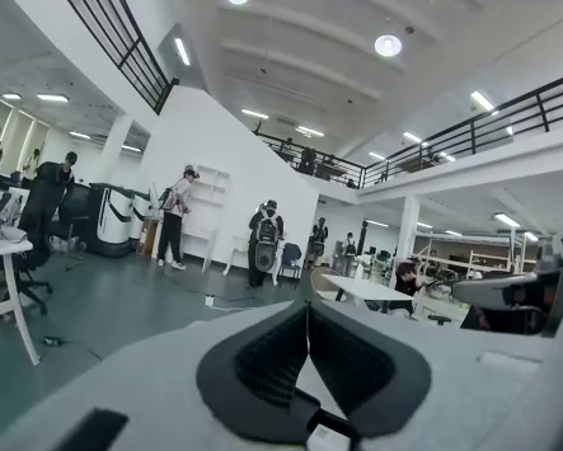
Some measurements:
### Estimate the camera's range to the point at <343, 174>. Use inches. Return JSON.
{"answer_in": 242.2}

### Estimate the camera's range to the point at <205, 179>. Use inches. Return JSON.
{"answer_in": 148.4}

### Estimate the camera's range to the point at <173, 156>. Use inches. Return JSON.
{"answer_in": 145.2}

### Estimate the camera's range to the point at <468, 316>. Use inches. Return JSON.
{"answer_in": 47.7}

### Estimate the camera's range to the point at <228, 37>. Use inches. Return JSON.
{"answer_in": 174.8}

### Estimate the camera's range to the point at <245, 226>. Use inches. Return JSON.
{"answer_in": 157.3}

